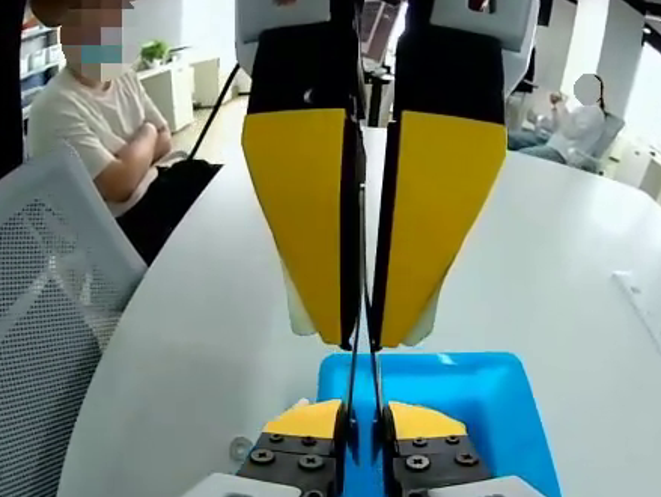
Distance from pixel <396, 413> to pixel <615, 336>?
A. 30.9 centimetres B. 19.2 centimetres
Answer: A. 30.9 centimetres
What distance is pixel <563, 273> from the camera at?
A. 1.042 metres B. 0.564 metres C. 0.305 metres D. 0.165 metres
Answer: C. 0.305 metres
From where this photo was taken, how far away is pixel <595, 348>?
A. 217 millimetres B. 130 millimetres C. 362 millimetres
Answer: A. 217 millimetres
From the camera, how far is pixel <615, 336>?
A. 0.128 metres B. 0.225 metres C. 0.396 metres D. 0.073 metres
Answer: B. 0.225 metres
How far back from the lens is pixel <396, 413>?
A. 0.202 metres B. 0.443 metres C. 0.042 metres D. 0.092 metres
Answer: D. 0.092 metres
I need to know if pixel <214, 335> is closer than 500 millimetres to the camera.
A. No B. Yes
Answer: B. Yes
